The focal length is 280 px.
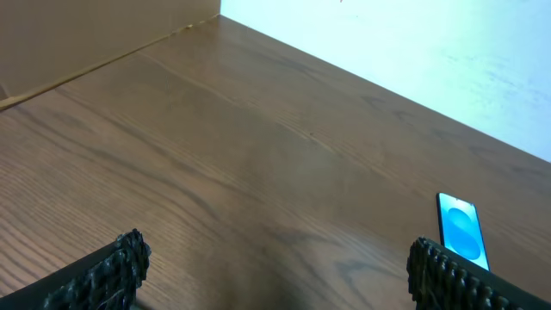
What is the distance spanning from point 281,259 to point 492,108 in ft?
2.223

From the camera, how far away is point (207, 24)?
0.799m

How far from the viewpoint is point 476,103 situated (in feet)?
2.329

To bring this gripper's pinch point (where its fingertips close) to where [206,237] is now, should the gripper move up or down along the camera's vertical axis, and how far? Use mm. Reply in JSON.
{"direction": "down", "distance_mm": 79}

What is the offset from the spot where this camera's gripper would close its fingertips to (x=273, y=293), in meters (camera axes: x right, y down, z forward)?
(-0.004, 0.143, 0.261)

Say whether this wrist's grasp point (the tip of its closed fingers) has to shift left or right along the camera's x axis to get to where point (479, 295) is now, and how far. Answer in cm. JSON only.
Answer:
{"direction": "right", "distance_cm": 4.9}

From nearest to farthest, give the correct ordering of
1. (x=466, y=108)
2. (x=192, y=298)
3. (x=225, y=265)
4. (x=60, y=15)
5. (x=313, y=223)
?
1. (x=192, y=298)
2. (x=225, y=265)
3. (x=313, y=223)
4. (x=60, y=15)
5. (x=466, y=108)

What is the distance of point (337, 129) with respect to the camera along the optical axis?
0.609m

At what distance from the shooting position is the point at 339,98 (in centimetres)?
69.3

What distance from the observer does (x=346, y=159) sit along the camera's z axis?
0.552m

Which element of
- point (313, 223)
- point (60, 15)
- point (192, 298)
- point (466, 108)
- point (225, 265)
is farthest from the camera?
point (466, 108)

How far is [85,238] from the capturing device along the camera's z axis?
0.349m

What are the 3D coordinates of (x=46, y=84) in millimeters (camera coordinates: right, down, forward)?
(-416, -127, 497)

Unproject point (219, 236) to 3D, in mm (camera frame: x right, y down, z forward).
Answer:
(-80, 113, 390)

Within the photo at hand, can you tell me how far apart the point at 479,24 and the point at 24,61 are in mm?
889

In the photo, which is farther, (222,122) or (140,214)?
(222,122)

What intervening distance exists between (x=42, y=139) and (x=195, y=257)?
1.016 feet

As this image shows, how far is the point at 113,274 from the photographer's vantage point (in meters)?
0.082

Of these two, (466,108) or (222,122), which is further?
(466,108)

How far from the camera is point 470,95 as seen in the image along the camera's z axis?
705 mm

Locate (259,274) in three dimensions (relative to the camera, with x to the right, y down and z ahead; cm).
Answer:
(-2.4, 15.7, 36.8)

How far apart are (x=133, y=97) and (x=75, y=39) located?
14.2cm

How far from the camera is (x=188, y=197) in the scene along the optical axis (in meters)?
0.419

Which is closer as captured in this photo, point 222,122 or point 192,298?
point 192,298

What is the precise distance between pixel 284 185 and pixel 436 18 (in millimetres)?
540

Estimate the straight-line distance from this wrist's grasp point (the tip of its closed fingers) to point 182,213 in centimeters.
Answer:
33.7

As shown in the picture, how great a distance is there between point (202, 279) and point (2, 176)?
1.017ft
